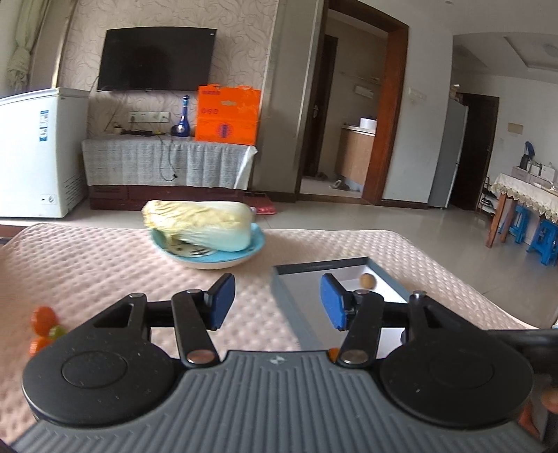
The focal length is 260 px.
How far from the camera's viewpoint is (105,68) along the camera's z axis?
1459mm

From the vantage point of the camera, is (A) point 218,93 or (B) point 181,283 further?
(A) point 218,93

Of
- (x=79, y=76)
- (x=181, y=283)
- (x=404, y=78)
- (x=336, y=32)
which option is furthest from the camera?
(x=336, y=32)

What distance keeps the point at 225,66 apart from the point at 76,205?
1.611 m

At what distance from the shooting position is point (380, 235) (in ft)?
2.101

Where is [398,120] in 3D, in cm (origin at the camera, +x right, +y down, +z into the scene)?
(126.2, -102.8, 240.1)

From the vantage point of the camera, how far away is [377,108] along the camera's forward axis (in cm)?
353.7

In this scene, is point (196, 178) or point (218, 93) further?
point (196, 178)

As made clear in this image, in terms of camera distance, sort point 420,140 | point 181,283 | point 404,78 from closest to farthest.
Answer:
1. point 181,283
2. point 404,78
3. point 420,140

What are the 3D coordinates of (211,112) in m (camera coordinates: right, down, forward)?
(-0.435, -0.691, 1.563)

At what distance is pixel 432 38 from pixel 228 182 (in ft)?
9.409

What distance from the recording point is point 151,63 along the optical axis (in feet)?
5.176

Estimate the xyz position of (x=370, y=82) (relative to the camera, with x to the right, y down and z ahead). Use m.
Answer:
(1.376, -2.041, 3.345)

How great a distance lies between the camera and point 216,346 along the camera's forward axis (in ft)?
0.860

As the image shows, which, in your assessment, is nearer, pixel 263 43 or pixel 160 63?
pixel 160 63

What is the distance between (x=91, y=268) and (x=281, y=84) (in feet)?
6.756

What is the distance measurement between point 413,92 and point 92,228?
2.980m

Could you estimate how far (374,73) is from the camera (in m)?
3.308

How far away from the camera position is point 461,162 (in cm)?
339.1

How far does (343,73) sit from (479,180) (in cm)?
275.2

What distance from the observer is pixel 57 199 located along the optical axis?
1246 mm

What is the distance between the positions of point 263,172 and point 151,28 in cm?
159.4

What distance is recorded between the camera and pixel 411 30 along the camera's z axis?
2.008 metres
